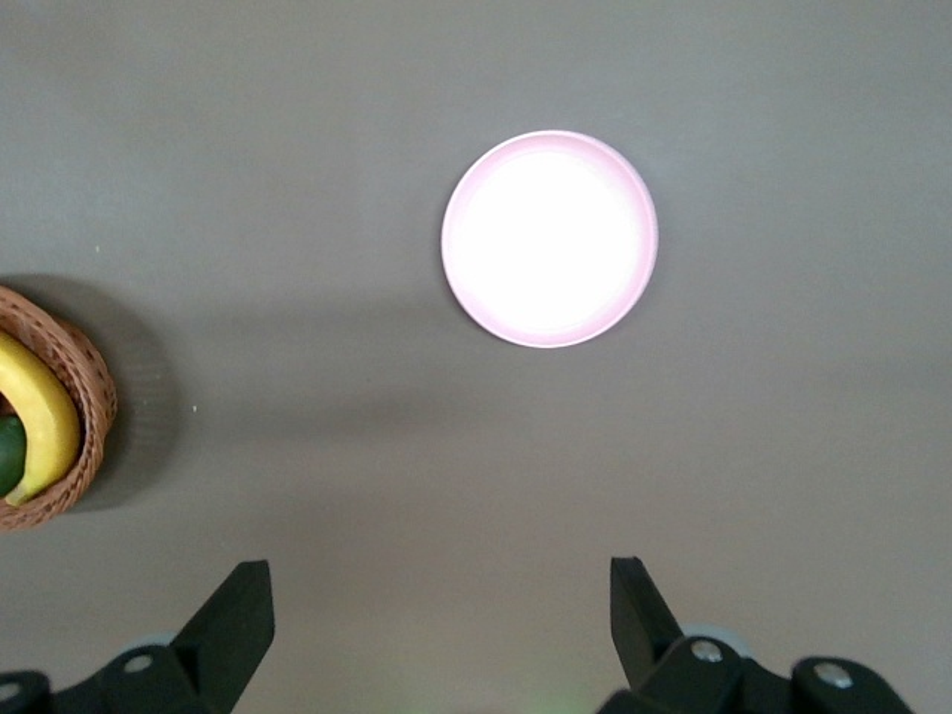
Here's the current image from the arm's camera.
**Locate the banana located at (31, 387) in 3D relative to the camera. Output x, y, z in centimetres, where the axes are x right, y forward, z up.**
-40.4, 51.4, -2.5

